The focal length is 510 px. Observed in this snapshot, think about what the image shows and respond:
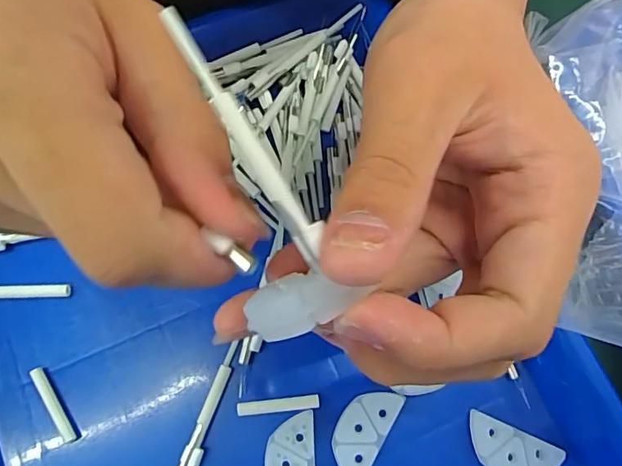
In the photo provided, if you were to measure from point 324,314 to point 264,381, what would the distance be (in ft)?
0.38

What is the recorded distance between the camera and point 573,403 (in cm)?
19.9

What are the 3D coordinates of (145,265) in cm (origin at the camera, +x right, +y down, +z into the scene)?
(-3.5, 0.7, 11.0)

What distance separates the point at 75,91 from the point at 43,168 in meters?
0.02

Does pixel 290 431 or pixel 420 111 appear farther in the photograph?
pixel 290 431

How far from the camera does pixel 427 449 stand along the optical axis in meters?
0.21

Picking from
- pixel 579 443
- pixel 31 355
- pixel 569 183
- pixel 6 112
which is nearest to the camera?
pixel 6 112

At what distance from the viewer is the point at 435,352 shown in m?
0.11

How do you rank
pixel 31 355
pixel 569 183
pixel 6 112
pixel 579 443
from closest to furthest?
pixel 6 112 < pixel 569 183 < pixel 579 443 < pixel 31 355

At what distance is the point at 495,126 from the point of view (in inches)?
5.18

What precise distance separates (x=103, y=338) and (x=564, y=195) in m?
0.19

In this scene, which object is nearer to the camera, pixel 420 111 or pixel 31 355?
pixel 420 111

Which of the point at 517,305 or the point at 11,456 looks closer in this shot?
the point at 517,305

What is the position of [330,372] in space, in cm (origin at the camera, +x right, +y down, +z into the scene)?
(0.9, 5.9, 21.4)

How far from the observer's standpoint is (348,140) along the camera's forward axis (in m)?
0.24

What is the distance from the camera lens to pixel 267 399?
8.35 inches

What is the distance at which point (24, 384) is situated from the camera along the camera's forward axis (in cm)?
22.0

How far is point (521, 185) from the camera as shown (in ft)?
0.41

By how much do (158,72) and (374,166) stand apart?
0.06m

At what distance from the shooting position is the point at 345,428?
0.21 m

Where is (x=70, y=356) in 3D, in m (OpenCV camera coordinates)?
(-0.103, 0.053, 0.223)

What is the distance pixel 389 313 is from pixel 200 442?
0.13 m
